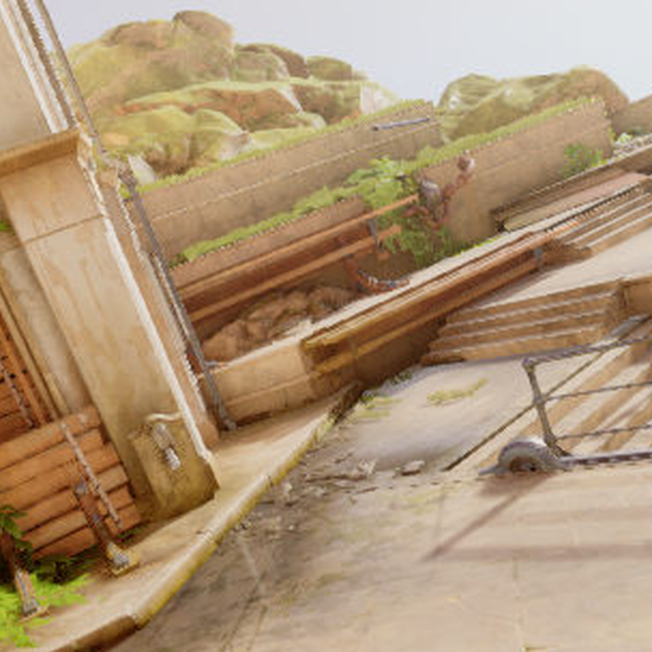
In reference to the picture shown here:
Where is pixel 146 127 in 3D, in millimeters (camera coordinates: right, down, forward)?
(-5868, -6156, 23032)

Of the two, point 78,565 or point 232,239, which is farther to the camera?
point 232,239

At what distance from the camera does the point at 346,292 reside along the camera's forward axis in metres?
14.8

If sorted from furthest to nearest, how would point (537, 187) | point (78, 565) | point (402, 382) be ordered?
point (537, 187)
point (402, 382)
point (78, 565)

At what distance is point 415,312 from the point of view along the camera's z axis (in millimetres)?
12625

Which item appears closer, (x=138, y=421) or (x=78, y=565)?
(x=78, y=565)

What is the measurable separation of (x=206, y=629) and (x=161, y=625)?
0.59 m

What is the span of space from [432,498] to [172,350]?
5813 millimetres

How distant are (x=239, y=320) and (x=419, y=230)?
4.84 metres

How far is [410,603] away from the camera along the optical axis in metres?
4.77

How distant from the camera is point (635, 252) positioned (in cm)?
1237

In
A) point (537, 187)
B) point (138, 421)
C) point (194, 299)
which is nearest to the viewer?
point (138, 421)

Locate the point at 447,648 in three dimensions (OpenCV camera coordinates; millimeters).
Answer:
(758, 2023, 4123)

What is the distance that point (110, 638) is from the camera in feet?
18.2

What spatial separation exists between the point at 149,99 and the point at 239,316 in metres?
13.2

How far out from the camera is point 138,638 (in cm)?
552

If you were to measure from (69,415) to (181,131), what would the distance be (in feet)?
44.0

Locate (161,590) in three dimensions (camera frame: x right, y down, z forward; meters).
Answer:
(-1.56, 2.51, 6.05)

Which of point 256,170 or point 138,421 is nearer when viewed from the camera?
point 138,421

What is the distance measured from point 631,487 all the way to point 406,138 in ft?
46.4

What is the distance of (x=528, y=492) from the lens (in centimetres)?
598

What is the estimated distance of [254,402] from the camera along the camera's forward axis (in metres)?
11.6

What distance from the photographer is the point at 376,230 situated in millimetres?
14810
